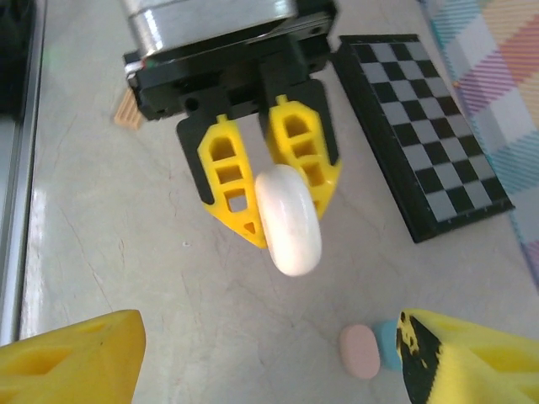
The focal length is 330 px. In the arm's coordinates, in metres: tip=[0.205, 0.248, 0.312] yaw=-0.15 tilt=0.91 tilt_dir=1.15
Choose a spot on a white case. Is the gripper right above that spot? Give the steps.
White case: pixel (289, 220)
Where the gripper would land: (179, 339)
Error right in the picture ~ 0.016 m
Error up in the picture ~ 0.042 m
Picture right, in the arm's axes = (cos(yaw), sin(yaw)) = (cos(-0.15), sin(-0.15)) = (0.989, -0.149)
Picture up, in the arm's axes = (-sin(yaw), cos(yaw)) = (0.149, 0.989)
Move = error right * picture right + error up * picture up = 0.016 * (0.989, -0.149) + 0.042 * (0.149, 0.989) = (0.022, 0.039) m
Target = tip + move = (0.205, 0.248) + (0.022, 0.039) = (0.227, 0.287) m
Length of the move = sqrt(0.022**2 + 0.039**2) = 0.045 m
Lined up (within 0.02 m)? 0.045 >= 0.02, so no
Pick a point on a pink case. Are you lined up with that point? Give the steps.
Pink case: pixel (363, 350)
Where the gripper would land: (179, 339)
Error right in the picture ~ 0.207 m
Error up in the picture ~ -0.012 m
Picture right, in the arm's axes = (cos(yaw), sin(yaw)) = (cos(-0.15), sin(-0.15)) = (0.989, -0.149)
Picture up, in the arm's axes = (-sin(yaw), cos(yaw)) = (0.149, 0.989)
Move = error right * picture right + error up * picture up = 0.207 * (0.989, -0.149) + (-0.012) * (0.149, 0.989) = (0.203, -0.043) m
Target = tip + move = (0.205, 0.248) + (0.203, -0.043) = (0.408, 0.205) m
Length of the move = sqrt(0.203**2 + (-0.043)**2) = 0.208 m
Lined up (within 0.02 m)? 0.208 >= 0.02, so no
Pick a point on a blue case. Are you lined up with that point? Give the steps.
Blue case: pixel (386, 341)
Where the gripper would land: (179, 339)
Error right in the picture ~ 0.240 m
Error up in the picture ~ -0.002 m
Picture right, in the arm's axes = (cos(yaw), sin(yaw)) = (cos(-0.15), sin(-0.15)) = (0.989, -0.149)
Picture up, in the arm's axes = (-sin(yaw), cos(yaw)) = (0.149, 0.989)
Move = error right * picture right + error up * picture up = 0.240 * (0.989, -0.149) + (-0.002) * (0.149, 0.989) = (0.237, -0.038) m
Target = tip + move = (0.205, 0.248) + (0.237, -0.038) = (0.442, 0.210) m
Length of the move = sqrt(0.237**2 + (-0.038)**2) = 0.240 m
Lined up (within 0.02 m)? 0.240 >= 0.02, so no
